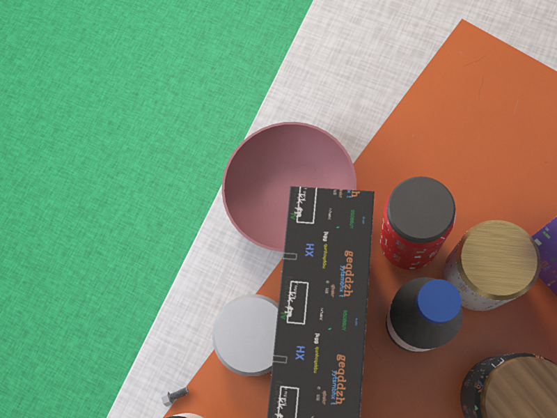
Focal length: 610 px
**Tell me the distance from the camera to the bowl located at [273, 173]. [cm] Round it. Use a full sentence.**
Seen from the camera, the bowl located at [273, 173] lies at a depth of 72cm.

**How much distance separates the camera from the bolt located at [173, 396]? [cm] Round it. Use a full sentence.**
The image puts the bolt located at [173, 396] at a depth of 66cm.

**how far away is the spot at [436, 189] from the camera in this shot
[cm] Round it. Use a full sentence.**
From the viewpoint of this photo, the spot at [436, 189] is 54cm away.

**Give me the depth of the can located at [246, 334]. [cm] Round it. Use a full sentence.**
Looking through the camera, the can located at [246, 334] is about 64cm away.

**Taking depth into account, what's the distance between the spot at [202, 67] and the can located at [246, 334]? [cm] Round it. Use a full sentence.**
The spot at [202, 67] and the can located at [246, 334] sit about 99cm from each other.

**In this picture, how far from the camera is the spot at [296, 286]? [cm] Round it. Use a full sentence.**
From where the picture was taken, the spot at [296, 286] is about 41cm away.

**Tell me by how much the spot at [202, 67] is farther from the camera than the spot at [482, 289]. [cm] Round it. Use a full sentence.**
Relative to the spot at [482, 289], the spot at [202, 67] is further back by 94cm.

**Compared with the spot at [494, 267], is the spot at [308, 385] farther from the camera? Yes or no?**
no

